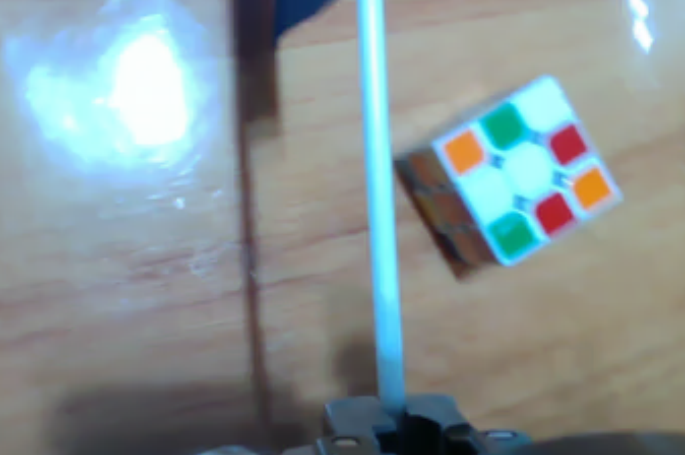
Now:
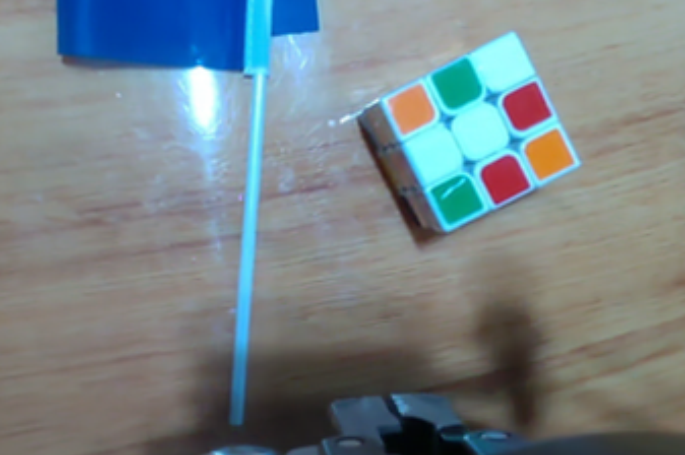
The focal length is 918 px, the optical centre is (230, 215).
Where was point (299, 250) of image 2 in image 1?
[354, 284]
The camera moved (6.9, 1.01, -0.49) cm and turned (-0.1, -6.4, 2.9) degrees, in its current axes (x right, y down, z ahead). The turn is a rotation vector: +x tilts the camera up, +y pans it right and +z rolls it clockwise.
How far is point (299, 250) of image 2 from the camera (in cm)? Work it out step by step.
Match in image 1: (354, 284)
Lens distortion: small
Without the rotation = (354, 284) rotated by (0.1, 6.4, -2.9) degrees = (464, 275)
Parallax in x = 464 - 299 = 165 px
Pixels from centre = 464 - 230 = 234 px
Depth = (focal length * move right - pixels from centre * move ahead) / parallax = (918 * 6.9 - 234 * (-0.49)) / 165 = (6334.2 - (-114.66)) / 165 = 6448.86 / 165 = 39.1 cm
